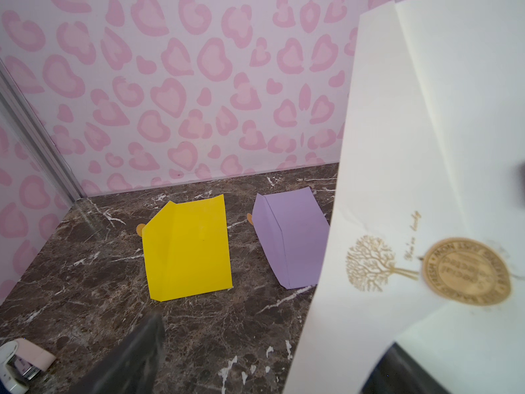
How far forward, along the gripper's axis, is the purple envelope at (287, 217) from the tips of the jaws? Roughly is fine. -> about 327 mm
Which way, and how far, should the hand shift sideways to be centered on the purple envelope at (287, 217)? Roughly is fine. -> right 66 mm
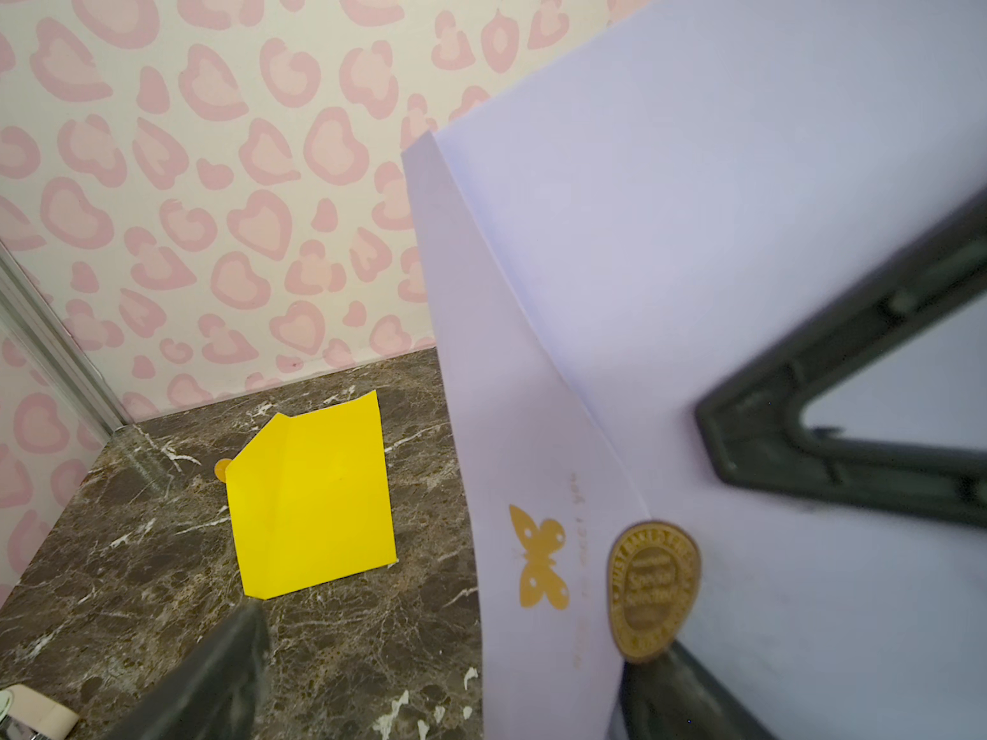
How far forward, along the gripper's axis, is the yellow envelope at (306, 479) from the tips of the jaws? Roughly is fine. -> about 287 mm
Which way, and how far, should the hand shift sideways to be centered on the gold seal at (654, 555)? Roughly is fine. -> right 42 mm
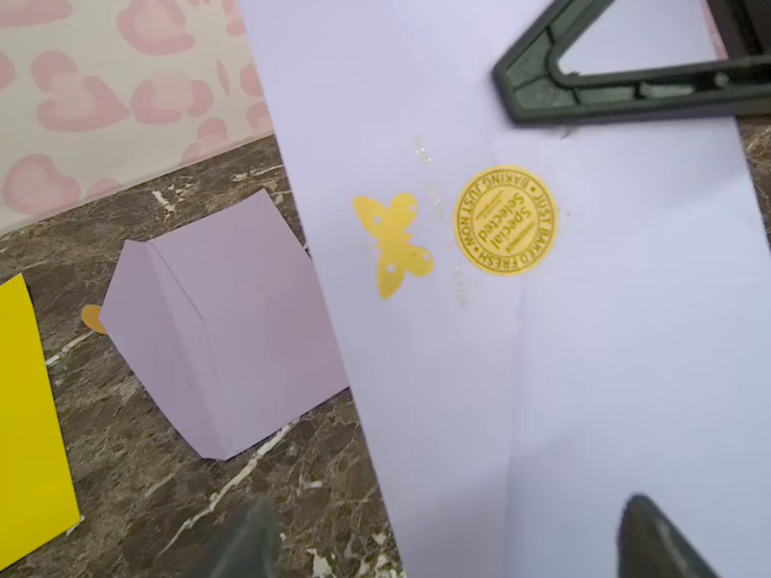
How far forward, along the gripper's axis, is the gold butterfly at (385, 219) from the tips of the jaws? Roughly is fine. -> about 56 mm
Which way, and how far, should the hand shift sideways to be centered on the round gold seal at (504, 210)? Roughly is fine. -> right 15 mm
